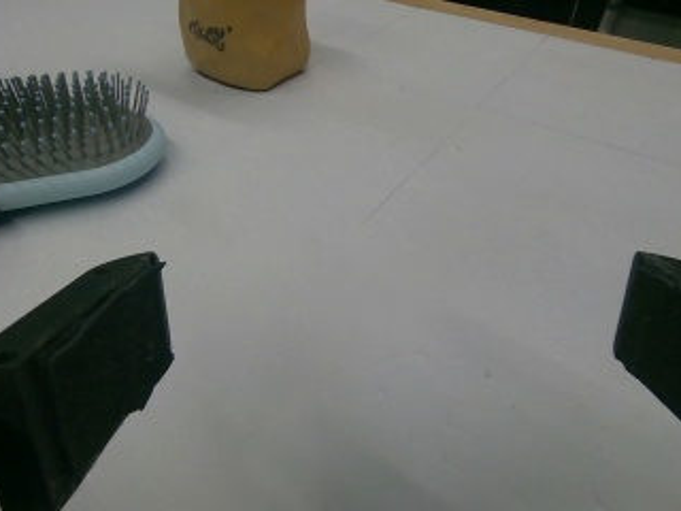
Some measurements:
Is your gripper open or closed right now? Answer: It is open.
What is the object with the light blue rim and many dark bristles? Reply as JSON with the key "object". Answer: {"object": "hairbrush"}
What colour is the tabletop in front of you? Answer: The tabletop is a pale greyish white.
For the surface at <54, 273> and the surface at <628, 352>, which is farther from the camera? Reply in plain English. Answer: Probably the surface at <54, 273>.
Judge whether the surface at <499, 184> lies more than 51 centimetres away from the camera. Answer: no
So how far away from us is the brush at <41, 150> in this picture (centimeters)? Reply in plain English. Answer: Roughly 20.4 centimetres.
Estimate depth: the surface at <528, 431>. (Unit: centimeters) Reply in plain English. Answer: It's roughly 13.8 centimetres from the lens.
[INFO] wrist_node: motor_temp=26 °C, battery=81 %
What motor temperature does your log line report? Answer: The log line reports a motor temperature of 26 °C.
